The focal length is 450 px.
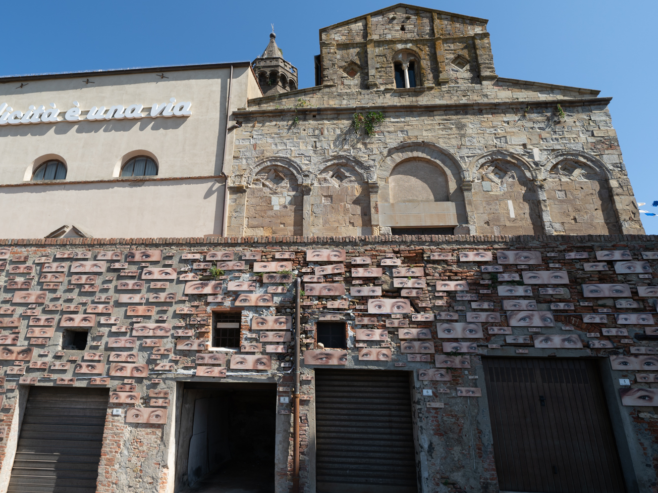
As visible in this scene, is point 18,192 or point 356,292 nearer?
point 356,292

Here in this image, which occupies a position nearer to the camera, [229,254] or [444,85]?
[229,254]

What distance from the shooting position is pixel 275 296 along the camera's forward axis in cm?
796

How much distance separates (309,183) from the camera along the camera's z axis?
42.0ft

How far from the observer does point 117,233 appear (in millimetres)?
12157

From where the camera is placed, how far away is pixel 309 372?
751 cm

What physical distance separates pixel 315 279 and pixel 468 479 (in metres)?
3.83

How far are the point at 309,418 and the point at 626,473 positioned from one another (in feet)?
15.8

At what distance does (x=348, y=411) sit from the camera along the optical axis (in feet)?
25.2

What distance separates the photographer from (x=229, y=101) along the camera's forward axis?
13.7 metres

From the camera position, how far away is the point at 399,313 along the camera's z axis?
7851 mm

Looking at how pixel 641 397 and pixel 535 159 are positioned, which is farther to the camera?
pixel 535 159

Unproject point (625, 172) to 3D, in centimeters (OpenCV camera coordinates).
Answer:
(779, -197, 1307)

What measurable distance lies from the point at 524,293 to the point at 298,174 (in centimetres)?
700

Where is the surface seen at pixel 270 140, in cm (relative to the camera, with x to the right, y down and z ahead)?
(-175, -313, 1330)

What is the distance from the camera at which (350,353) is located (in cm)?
765

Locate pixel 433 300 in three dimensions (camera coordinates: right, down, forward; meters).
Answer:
(1.73, 0.91, 7.96)

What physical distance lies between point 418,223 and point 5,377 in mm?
9932

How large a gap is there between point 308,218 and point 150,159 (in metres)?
5.24

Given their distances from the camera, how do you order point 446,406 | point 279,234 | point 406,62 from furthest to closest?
point 406,62
point 279,234
point 446,406

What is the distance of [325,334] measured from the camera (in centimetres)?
784

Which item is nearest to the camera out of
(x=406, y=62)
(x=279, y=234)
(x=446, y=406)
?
(x=446, y=406)

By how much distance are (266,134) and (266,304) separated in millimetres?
7051
